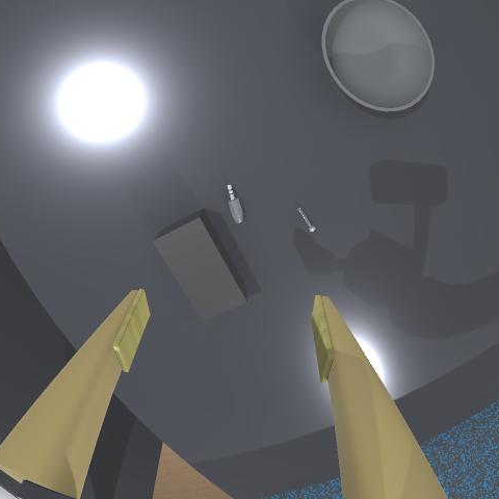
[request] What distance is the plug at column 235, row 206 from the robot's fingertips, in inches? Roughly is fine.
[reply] about 7 inches
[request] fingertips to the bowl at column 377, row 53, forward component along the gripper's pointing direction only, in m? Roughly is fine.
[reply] about 0.20 metres
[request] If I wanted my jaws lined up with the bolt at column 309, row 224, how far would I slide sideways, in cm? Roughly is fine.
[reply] right: 6 centimetres
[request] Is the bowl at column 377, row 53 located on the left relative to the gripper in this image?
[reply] no
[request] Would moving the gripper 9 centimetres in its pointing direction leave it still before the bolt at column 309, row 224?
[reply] yes
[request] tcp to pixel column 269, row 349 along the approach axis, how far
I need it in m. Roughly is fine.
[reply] about 0.15 metres
